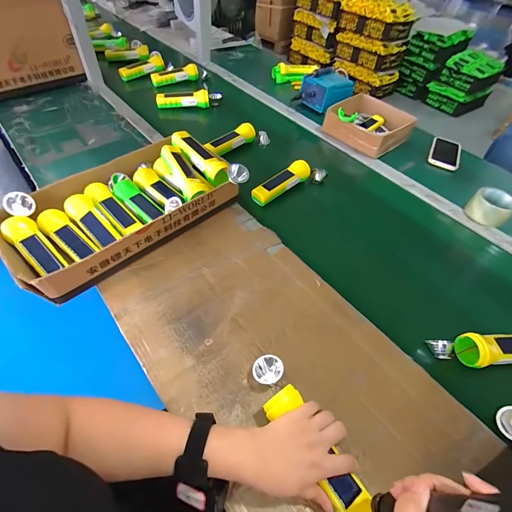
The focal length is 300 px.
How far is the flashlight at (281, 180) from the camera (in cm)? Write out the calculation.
Edges: (254, 201), (309, 164)
Actual span: about 16.0 cm
Span in pixels = sqrt((309 - 254)^2 + (201 - 164)^2) = 66 px
Depth = focal length * actual span / span in pixels = 300 * 16.0 / 66 = 72.7 cm
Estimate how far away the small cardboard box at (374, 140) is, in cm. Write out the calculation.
Edges: (329, 107), (403, 142)
Actual span: about 25.3 cm
Span in pixels = sqrt((403 - 329)^2 + (142 - 107)^2) = 82 px
Depth = focal length * actual span / span in pixels = 300 * 25.3 / 82 = 92.6 cm
